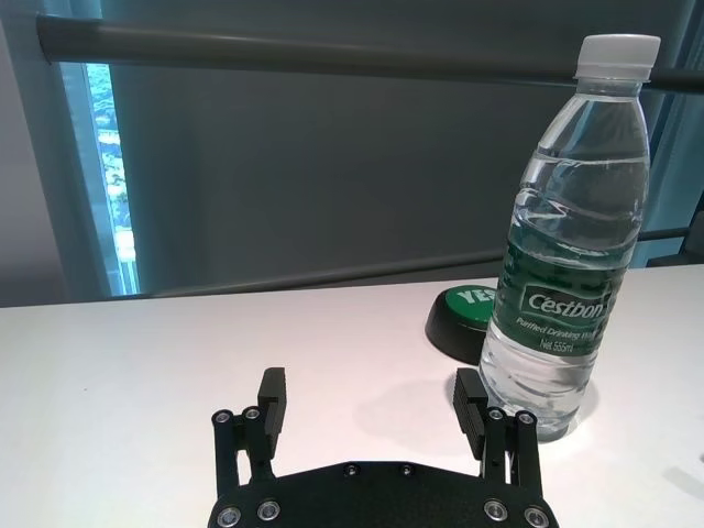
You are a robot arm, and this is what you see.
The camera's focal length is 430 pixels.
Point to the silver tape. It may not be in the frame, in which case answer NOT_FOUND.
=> NOT_FOUND
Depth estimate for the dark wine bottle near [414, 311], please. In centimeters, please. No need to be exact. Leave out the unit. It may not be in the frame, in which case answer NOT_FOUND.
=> NOT_FOUND
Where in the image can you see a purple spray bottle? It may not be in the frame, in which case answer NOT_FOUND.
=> NOT_FOUND
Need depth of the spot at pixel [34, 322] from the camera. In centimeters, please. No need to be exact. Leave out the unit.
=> 35
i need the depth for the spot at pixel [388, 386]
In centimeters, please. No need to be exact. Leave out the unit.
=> 30
